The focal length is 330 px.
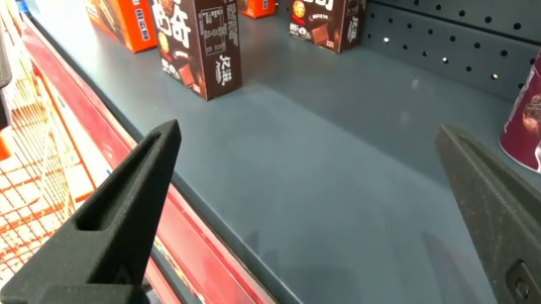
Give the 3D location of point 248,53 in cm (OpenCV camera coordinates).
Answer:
(-2.6, -12.3, 40.6)

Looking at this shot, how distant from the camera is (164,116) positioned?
304 mm

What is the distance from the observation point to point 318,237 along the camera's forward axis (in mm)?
200

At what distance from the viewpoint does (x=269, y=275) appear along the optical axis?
0.184m

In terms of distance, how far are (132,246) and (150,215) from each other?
0.043 feet

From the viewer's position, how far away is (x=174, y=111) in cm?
30.8

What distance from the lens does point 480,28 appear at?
31.2 cm

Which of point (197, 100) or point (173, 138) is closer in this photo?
point (173, 138)

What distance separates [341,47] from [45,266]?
1.281ft

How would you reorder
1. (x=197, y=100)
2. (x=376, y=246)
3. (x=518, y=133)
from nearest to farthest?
1. (x=376, y=246)
2. (x=518, y=133)
3. (x=197, y=100)

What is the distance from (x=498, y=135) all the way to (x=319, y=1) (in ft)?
0.812

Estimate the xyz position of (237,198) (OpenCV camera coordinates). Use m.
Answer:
(-0.022, 0.031, 0.226)

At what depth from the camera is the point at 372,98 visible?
32.0cm

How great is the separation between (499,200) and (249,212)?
0.154m

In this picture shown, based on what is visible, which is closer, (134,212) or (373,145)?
(134,212)

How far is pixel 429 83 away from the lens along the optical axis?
1.124 feet

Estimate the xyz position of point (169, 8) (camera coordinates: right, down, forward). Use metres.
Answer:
(-0.090, -0.128, 0.294)

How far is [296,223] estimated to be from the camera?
20.8cm

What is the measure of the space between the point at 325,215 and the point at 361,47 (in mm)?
283

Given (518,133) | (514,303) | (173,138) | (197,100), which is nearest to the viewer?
(514,303)

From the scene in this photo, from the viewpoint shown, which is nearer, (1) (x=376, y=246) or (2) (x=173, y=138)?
(2) (x=173, y=138)

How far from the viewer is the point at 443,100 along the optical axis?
31.4cm

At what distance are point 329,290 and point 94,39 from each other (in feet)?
1.434
